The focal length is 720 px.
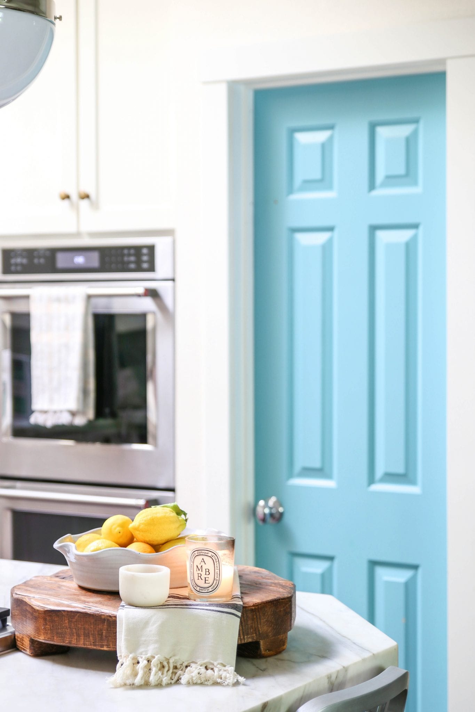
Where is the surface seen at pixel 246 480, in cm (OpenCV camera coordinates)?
(3, 36, 209)

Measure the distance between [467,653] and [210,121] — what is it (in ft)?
5.13

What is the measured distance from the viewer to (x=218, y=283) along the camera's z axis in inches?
79.8

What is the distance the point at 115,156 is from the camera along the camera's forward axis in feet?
7.07

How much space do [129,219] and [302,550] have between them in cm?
109

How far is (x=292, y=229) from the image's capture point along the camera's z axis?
2059 mm

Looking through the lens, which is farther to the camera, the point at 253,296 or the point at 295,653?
the point at 253,296

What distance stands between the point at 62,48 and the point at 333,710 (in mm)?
1998

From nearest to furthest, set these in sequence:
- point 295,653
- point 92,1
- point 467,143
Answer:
point 295,653, point 467,143, point 92,1

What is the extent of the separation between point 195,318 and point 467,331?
0.75m

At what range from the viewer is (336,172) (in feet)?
6.60

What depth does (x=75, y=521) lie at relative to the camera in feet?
7.22

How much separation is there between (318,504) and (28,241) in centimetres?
121

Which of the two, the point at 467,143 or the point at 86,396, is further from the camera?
the point at 86,396

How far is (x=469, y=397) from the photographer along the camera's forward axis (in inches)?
71.9

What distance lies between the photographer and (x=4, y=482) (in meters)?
2.31

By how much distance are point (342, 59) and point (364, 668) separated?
1500mm

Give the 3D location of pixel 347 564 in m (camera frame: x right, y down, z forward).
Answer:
(0.31, 0.58, 2.02)

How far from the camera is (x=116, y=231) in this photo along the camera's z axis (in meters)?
2.17

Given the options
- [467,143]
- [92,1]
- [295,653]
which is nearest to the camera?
[295,653]

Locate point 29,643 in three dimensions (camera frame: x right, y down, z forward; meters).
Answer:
(-0.30, 0.42, 1.05)

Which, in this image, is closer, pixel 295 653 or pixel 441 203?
pixel 295 653

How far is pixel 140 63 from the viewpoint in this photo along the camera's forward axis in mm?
2113
